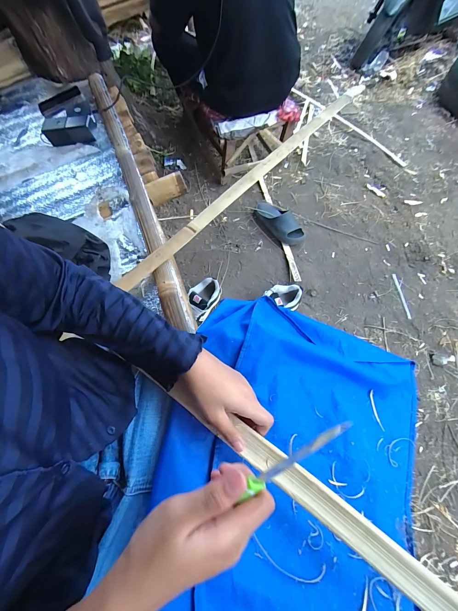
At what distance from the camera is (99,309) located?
33.1 cm

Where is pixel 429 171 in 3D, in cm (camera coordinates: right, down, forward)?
(110.6, -73.8, 144.5)

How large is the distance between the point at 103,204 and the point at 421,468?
52.56 inches

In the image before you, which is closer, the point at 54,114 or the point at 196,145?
the point at 54,114

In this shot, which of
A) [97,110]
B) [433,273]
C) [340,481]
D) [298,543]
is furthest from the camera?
[433,273]

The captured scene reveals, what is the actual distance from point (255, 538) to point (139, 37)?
114.66 inches

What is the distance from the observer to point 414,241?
1263mm

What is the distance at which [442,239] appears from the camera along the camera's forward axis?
126.8 cm

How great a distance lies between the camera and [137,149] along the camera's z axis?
81.4cm

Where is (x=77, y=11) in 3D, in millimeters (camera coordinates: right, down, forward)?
(-466, -903, 804)

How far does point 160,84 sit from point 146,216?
1335mm

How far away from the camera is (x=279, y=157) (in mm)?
666

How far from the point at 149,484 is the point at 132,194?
659 mm

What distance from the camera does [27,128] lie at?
92.9cm

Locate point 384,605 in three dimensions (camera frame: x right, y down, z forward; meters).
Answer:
(0.178, 0.344, 0.300)

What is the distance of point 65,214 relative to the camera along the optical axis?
0.726 meters

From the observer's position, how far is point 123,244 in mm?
652

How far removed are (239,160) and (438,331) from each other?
1.315 meters

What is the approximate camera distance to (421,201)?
1.366 meters

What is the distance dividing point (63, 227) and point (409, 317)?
4.249ft

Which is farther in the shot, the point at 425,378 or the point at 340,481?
the point at 425,378

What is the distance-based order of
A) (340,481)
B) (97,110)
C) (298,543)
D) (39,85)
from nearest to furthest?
(298,543) < (340,481) < (97,110) < (39,85)
